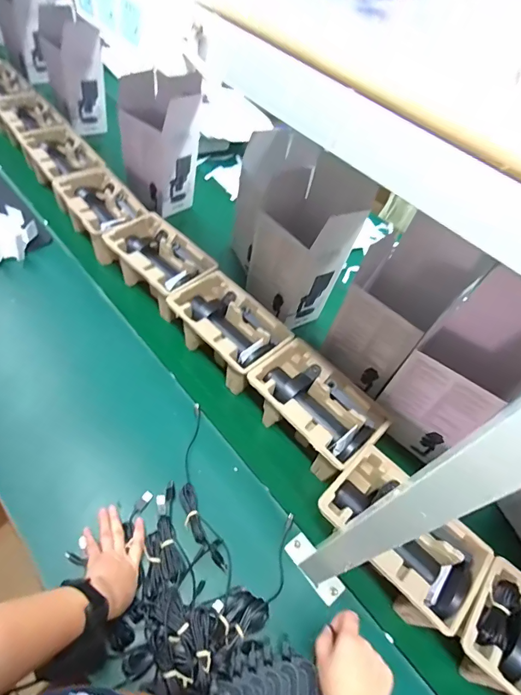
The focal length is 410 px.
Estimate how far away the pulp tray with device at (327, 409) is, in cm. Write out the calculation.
Opposite edges: (263, 359), (358, 452)
Real size ≈ 24.0 cm
Size in the image = √((358 − 263)² + (452 − 359)²) = 133 px
Depth = focal length × real size ÷ size in the image = 410 × 24.0 ÷ 133 = 74.0 cm
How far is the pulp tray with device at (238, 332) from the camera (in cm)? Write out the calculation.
Opposite edges: (184, 285), (260, 362)
Real size ≈ 22.1 cm
Size in the image = √((260 − 184)² + (362 − 285)²) = 108 px
Depth = focal length × real size ÷ size in the image = 410 × 22.1 ÷ 108 = 83.9 cm
